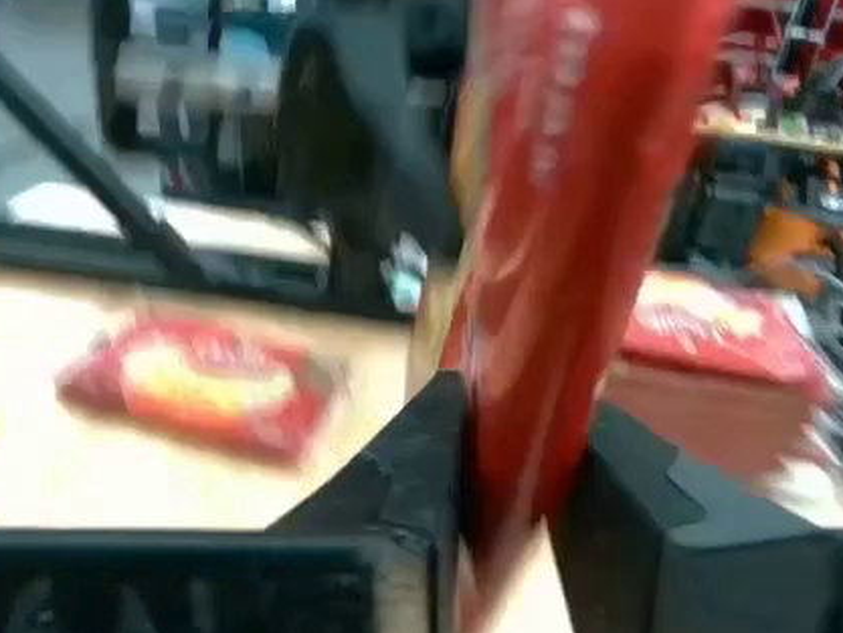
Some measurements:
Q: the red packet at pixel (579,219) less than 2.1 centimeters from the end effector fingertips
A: No.
